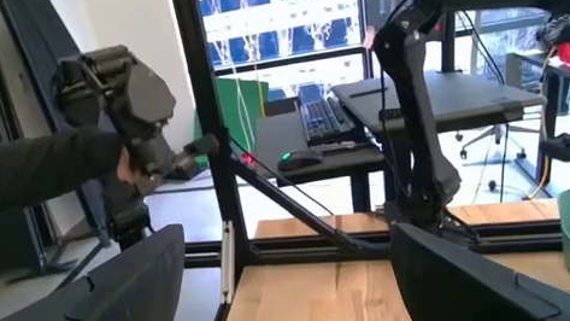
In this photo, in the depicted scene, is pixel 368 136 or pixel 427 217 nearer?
pixel 427 217

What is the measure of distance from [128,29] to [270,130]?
2.510 meters

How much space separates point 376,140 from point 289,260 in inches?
17.42

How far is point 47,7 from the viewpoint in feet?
9.011

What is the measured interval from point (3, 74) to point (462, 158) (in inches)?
131.59

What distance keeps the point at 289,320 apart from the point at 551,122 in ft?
8.456

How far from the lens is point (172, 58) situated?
3.471 meters

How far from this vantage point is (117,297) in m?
0.064

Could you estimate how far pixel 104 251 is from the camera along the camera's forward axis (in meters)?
2.780

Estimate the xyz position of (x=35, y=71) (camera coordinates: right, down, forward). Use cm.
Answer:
(-160.8, -57.2, 240.4)

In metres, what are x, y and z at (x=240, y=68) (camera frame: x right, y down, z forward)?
(-0.427, -0.872, 3.702)

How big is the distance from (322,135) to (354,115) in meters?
0.125

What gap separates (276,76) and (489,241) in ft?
10.434

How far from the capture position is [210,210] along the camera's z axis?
9.940 ft

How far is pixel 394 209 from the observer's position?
2.881 ft

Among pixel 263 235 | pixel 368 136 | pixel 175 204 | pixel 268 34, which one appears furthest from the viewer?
pixel 268 34

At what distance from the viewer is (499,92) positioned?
1.184 metres

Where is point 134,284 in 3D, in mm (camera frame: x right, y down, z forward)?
(-28, 23, 70)

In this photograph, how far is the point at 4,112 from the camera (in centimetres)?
239.8

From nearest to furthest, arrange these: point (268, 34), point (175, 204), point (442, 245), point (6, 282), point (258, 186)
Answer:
point (442, 245) → point (258, 186) → point (6, 282) → point (175, 204) → point (268, 34)

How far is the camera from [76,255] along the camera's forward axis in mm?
2772

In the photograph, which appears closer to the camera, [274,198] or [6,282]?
[274,198]

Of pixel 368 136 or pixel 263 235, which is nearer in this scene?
pixel 263 235
